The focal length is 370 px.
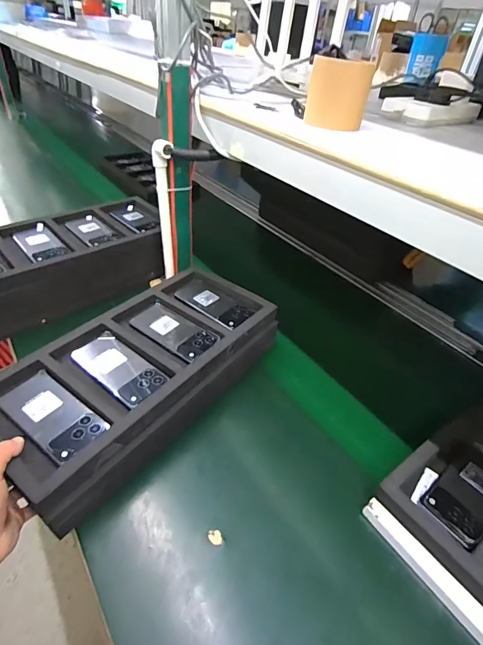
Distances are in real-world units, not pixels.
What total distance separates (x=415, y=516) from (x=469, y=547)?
6.3cm

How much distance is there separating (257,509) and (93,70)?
133.8cm

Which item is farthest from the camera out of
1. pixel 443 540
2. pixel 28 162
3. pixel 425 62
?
pixel 28 162

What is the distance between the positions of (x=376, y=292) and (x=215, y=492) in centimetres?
63.8

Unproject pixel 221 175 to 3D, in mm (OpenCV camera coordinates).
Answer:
(-119, -875, 2199)

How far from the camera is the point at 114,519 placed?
0.491 metres

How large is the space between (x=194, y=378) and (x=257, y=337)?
14.4 centimetres

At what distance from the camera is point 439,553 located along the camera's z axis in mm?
435

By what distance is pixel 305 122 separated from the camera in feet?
1.696

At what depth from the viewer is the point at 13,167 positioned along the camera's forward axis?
201.0 centimetres

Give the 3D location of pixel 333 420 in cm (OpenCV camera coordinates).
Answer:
(14.7, 15.7, 58.8)

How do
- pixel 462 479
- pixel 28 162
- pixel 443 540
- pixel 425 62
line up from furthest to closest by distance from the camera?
pixel 28 162, pixel 425 62, pixel 462 479, pixel 443 540

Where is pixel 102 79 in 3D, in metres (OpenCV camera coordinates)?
(-0.449, -0.785, 1.195)

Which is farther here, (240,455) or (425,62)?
(425,62)

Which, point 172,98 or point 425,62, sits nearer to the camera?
point 172,98

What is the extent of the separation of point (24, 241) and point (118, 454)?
1.711ft

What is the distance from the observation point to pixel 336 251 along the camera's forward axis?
1.072 m

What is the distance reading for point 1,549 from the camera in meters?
0.394

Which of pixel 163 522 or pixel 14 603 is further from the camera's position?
pixel 14 603

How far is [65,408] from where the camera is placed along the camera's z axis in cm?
49.2

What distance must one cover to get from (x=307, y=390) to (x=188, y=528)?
277 mm

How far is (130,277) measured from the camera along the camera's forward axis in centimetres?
79.6

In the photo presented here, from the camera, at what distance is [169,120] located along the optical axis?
607 mm
